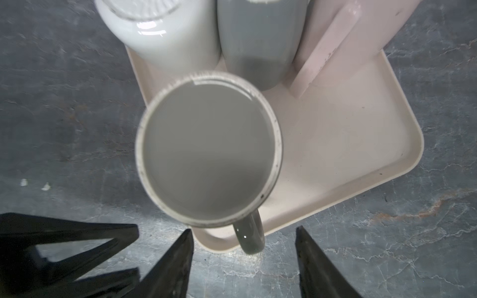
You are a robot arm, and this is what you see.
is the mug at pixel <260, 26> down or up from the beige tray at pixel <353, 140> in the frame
Up.
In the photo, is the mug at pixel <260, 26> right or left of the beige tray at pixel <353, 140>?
Left.
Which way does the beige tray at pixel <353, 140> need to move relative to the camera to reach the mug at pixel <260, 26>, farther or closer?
Closer.
